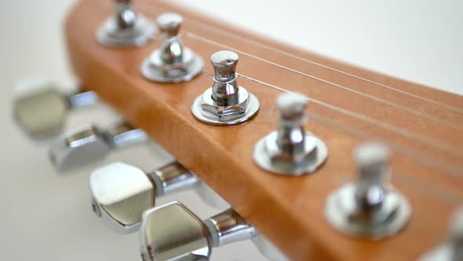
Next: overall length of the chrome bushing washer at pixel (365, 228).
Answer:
Estimated 1.4 cm.
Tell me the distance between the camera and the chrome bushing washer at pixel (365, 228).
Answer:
That's 15.2 cm.
